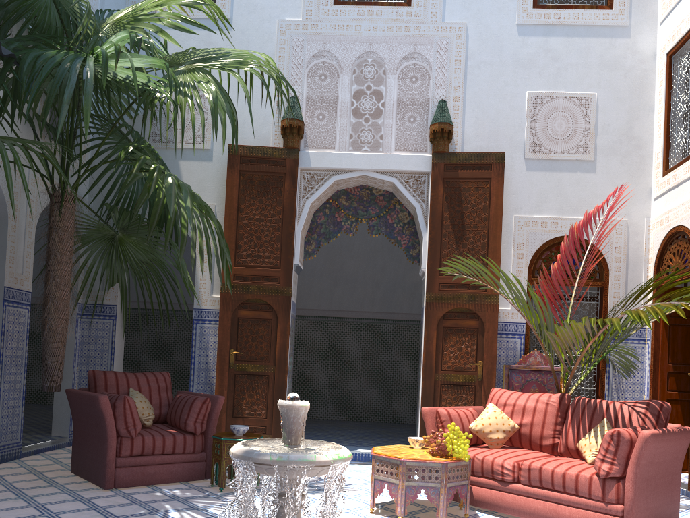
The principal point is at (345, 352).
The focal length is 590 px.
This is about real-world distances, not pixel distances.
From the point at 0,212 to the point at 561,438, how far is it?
3.84m

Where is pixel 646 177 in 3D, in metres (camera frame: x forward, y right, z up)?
(4.74, 2.42, 1.41)

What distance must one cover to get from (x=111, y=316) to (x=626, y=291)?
13.8ft

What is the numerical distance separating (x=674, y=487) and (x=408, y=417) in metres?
4.59

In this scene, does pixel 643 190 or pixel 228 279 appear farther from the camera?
pixel 643 190

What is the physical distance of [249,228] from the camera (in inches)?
188

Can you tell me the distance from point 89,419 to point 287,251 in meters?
2.06

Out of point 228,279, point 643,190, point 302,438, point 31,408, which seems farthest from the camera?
point 31,408

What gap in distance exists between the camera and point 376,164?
4832mm

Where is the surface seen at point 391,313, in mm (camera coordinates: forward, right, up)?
(7574, 592, 492)

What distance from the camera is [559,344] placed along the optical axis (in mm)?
3504

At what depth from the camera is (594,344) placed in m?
3.50

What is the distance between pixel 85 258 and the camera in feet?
15.6

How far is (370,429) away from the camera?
664cm

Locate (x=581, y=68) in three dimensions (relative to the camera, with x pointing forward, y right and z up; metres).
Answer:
(4.79, 1.92, 2.30)

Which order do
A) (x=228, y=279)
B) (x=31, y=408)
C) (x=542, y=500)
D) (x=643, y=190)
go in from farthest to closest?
(x=31, y=408) → (x=643, y=190) → (x=228, y=279) → (x=542, y=500)

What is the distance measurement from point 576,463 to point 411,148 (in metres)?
2.93

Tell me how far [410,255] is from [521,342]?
47.0 inches

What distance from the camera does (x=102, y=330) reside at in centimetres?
492

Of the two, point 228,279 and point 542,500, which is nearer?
point 542,500

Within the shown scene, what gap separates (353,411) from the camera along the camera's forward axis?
7.56 meters

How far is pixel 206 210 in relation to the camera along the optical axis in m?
3.82

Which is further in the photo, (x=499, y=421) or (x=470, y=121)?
(x=470, y=121)
